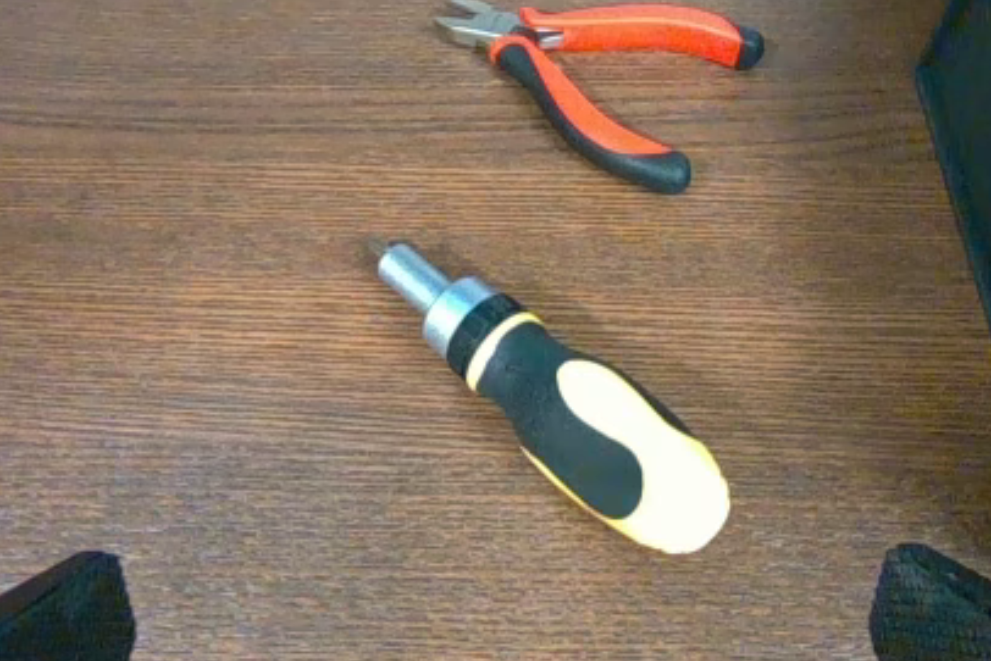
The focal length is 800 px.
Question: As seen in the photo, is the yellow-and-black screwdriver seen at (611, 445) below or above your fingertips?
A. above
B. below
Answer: A

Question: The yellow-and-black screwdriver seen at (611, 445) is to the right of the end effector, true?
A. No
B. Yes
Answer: B

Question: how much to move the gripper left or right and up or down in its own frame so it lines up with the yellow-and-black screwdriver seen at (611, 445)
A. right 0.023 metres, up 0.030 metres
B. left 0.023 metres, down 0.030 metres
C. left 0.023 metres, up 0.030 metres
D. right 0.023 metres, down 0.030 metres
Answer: D

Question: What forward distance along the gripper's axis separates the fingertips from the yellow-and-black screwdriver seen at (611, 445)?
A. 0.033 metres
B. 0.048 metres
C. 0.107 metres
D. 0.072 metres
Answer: D

